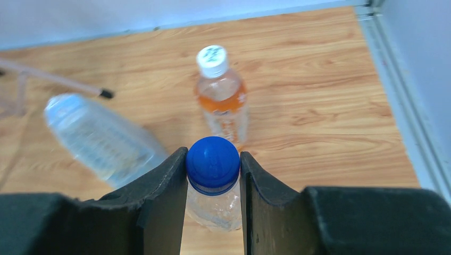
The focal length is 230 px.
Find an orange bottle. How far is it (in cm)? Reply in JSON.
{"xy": [224, 107], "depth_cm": 27.3}
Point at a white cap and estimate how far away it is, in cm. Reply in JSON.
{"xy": [212, 58], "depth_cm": 23.5}
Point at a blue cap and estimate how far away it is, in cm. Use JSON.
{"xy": [213, 164], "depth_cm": 11.9}
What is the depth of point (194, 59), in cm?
51.7
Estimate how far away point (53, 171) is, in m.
0.45
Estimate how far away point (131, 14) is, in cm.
55.1
